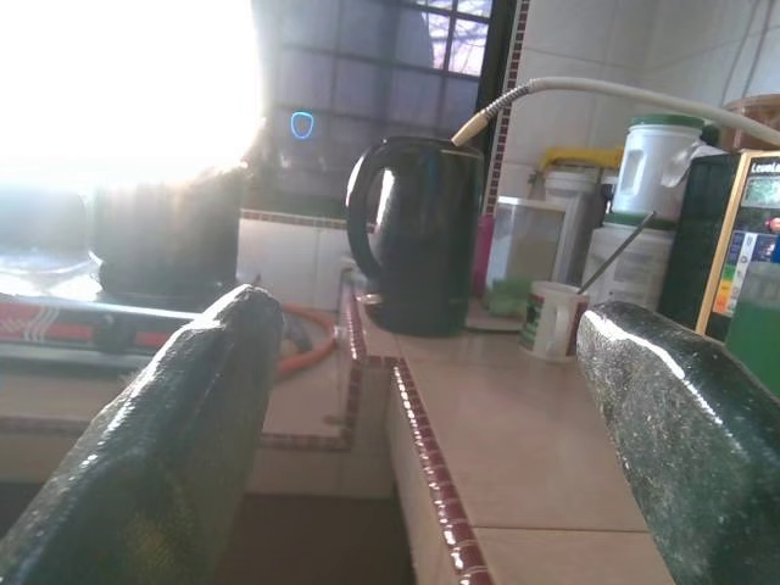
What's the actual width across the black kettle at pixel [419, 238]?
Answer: 17.0 cm.
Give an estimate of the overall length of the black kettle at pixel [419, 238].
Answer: 25.5 cm.
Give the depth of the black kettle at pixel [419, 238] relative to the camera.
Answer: 63.4 cm.
